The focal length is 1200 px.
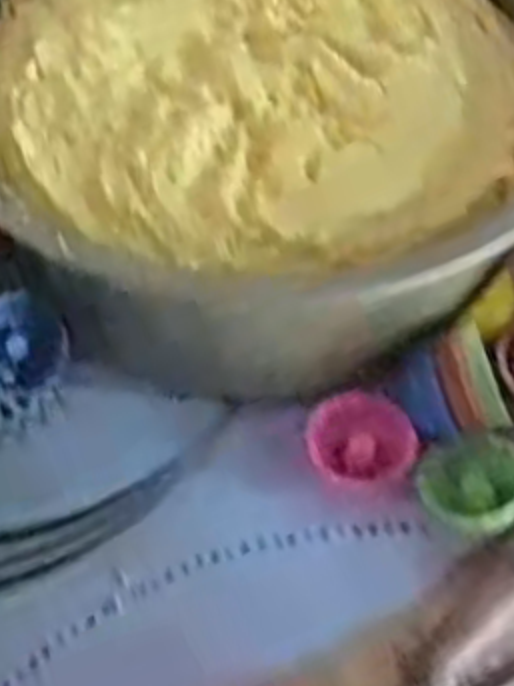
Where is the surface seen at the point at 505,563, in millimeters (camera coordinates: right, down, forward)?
(135, 120, 673)

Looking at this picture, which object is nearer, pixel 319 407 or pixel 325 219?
pixel 325 219

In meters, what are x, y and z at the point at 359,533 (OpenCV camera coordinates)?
(0.059, 0.110, 0.707)

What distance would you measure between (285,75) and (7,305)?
0.221 m

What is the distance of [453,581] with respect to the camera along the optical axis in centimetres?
66.7

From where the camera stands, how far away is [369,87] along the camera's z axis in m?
0.712

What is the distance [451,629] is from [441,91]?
308mm

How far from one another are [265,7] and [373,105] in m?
0.113

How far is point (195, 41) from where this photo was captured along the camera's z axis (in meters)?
0.732

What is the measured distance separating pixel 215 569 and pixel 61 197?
9.08 inches

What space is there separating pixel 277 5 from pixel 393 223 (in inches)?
7.37

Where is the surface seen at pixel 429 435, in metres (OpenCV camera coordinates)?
(0.100, 0.053, 0.711)

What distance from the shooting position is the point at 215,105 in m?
0.702

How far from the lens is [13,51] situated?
728mm

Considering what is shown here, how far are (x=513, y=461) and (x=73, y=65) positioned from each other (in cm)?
34.7

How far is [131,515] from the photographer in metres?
0.718

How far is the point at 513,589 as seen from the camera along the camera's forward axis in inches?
26.56

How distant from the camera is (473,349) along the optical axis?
70.4 cm

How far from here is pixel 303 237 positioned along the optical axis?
2.127ft
